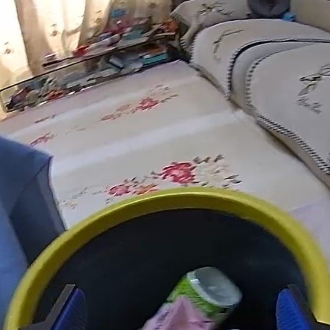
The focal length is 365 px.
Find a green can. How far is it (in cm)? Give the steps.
Pixel: (207, 288)
Edges: (180, 279), (238, 306)
Span in pixels = sqrt((238 - 180)^2 + (306 - 279)^2) = 64 px
Actual span ≈ 5.9 cm
Depth = focal length * actual span / span in pixels = 365 * 5.9 / 64 = 33.6 cm
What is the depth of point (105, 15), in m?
2.503
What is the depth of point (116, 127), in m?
1.699
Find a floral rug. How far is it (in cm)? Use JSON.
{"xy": [155, 145], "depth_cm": 147.2}
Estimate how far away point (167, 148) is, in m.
1.430
